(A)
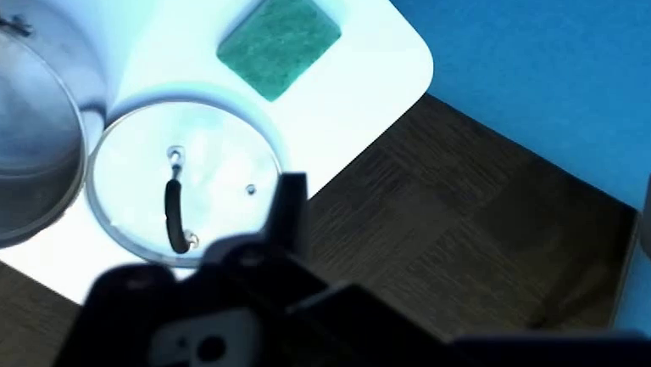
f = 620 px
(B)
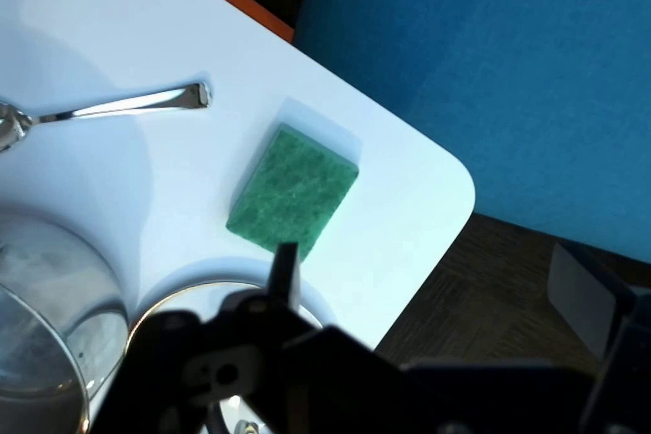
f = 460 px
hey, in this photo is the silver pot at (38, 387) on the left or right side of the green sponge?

left

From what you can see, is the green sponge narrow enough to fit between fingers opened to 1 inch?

no

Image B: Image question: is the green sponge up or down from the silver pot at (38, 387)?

up

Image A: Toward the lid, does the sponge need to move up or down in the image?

down

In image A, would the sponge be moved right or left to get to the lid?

left

